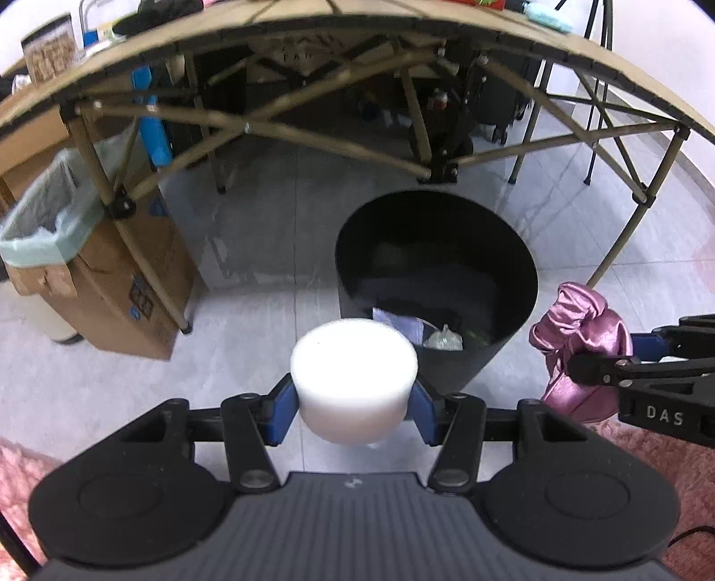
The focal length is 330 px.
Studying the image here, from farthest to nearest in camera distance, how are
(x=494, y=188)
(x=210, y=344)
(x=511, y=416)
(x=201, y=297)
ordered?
(x=494, y=188)
(x=201, y=297)
(x=210, y=344)
(x=511, y=416)

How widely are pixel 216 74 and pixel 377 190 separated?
1.614 feet

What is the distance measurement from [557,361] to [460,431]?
148 millimetres

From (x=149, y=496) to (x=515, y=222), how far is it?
2.917 ft

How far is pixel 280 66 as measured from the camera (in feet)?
2.133

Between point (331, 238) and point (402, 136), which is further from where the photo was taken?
point (402, 136)

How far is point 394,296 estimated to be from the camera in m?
0.569

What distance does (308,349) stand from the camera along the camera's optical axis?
0.142 m

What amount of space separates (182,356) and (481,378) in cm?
54.3

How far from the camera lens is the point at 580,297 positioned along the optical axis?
0.512 feet

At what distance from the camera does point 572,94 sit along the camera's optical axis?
1.155 meters

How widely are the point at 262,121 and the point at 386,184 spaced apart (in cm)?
60.0

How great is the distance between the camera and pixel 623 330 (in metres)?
0.154

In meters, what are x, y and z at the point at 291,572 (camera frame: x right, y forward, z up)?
(-0.009, 0.036, -0.040)

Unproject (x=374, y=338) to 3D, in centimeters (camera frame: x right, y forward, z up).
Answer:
(0.8, 14.7, -1.7)

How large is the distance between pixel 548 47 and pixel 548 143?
190mm

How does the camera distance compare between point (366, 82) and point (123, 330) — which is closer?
point (123, 330)

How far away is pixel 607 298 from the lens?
64.3 cm

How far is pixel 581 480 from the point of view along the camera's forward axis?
0.049 meters

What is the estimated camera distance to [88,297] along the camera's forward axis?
1.215ft

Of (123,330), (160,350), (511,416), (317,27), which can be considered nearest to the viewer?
(511,416)

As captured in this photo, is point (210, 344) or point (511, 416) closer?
point (511, 416)

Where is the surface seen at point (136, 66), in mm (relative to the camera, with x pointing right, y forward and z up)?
(-152, 150, 161)
